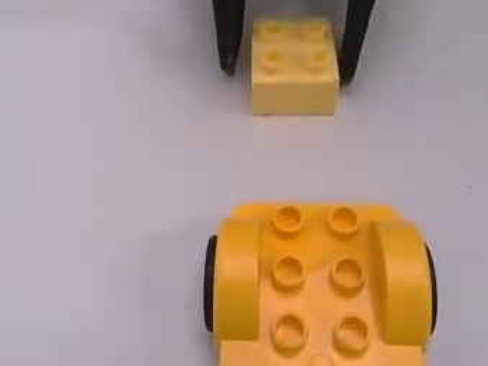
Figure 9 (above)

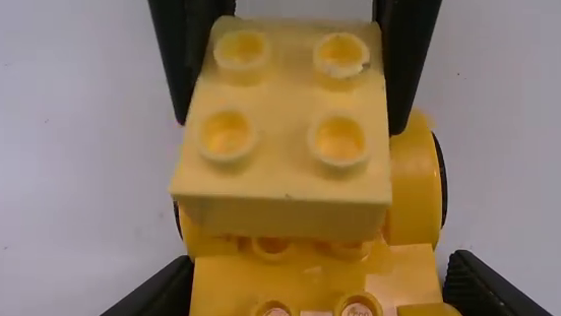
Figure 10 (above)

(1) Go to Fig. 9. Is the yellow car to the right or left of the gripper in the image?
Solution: right
